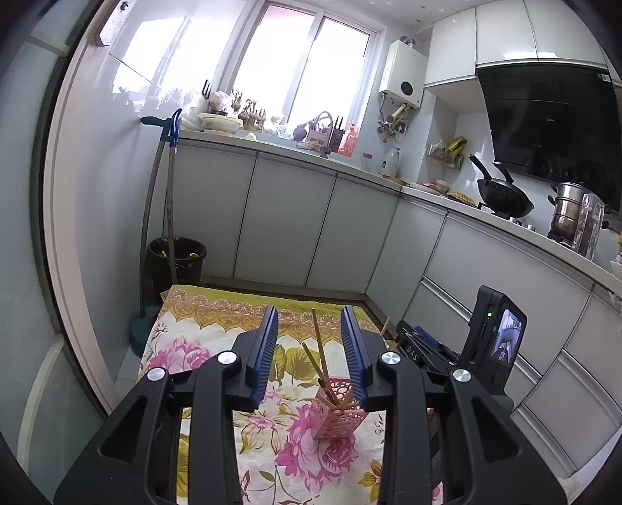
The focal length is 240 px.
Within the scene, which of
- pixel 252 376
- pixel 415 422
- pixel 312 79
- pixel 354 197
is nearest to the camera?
pixel 415 422

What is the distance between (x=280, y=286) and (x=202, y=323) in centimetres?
80.7

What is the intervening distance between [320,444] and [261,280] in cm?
100.7

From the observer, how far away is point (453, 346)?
0.783 m

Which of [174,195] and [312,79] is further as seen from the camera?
[312,79]

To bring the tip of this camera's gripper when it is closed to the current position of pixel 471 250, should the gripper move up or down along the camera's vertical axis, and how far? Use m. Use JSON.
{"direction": "up", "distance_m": 0.048}

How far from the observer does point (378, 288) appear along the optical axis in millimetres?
1353

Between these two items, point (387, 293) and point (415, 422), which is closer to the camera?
point (415, 422)

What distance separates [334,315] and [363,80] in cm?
182.0

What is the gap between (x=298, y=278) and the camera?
51.73 inches

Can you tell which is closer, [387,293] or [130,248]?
[130,248]

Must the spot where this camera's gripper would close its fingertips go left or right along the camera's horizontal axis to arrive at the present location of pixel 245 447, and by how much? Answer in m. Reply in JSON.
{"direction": "left", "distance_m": 0.100}

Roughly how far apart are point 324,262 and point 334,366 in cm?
83.5

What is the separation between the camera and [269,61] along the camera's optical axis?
136.6 cm

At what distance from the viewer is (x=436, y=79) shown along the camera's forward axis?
3.687 ft

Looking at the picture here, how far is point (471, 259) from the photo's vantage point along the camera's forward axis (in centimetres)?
78.2

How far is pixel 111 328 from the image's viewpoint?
19.92 inches

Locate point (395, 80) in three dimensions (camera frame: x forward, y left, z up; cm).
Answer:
(134.4, -61.7, 127.4)

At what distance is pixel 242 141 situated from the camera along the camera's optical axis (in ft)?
3.126

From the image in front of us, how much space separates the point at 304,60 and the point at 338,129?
66.1 centimetres

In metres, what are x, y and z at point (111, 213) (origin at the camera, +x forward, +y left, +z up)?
(0.475, 0.540, 0.111)

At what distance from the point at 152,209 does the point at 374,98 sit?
1.660 metres

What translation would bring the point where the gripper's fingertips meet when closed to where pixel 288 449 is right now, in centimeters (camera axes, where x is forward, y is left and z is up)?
(15.6, 3.6, -27.7)

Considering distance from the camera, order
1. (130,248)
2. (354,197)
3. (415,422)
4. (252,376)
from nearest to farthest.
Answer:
(415,422)
(252,376)
(130,248)
(354,197)

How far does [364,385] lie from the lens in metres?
0.072

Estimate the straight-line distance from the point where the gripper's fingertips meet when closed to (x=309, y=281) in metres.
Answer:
1.214

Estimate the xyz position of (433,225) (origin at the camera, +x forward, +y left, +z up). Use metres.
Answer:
(1.007, -0.567, 0.135)
